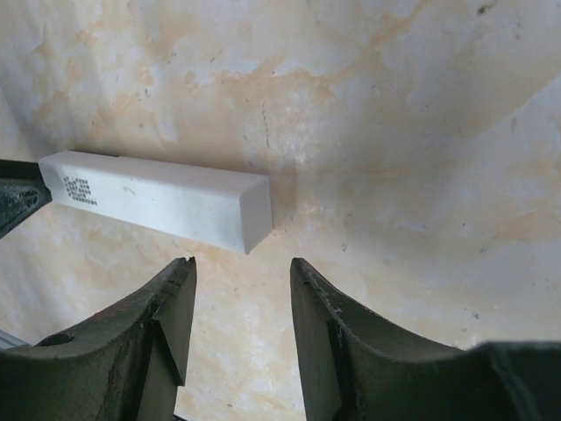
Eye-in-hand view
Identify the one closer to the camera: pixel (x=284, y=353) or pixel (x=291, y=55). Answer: pixel (x=291, y=55)
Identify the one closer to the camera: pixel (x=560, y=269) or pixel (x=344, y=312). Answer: pixel (x=344, y=312)
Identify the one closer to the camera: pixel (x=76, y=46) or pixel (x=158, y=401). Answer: pixel (x=158, y=401)
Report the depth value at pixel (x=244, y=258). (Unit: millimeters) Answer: 200mm
